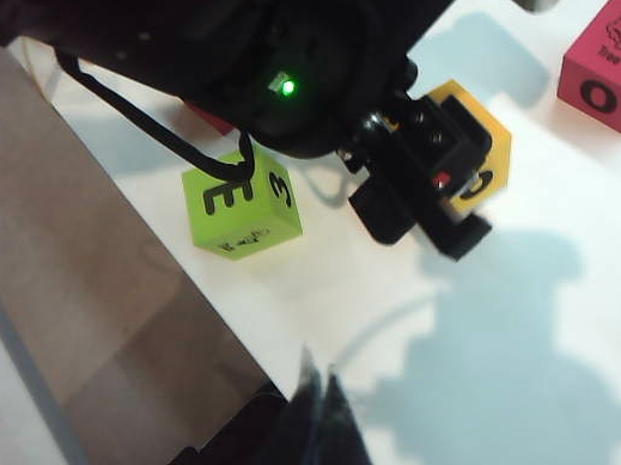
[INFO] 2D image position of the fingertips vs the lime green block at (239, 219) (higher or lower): Lower.
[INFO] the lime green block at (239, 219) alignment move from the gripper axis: Left: 3 in, then down: 4 in.
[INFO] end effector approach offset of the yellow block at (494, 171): 7 in.
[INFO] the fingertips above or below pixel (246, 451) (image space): Above.
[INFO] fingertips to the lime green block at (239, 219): 9 in.
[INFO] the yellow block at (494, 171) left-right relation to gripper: Right.
